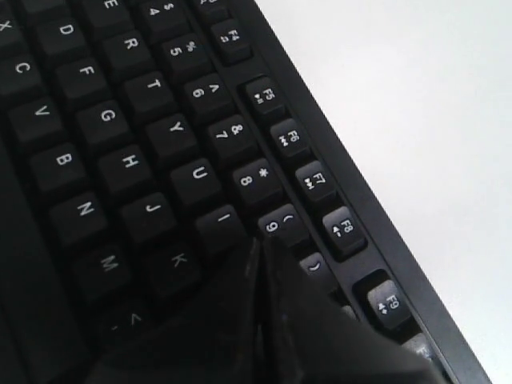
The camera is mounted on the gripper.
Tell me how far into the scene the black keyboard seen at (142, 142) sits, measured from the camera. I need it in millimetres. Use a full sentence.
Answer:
In camera coordinates, the black keyboard seen at (142, 142) has a depth of 138 mm.
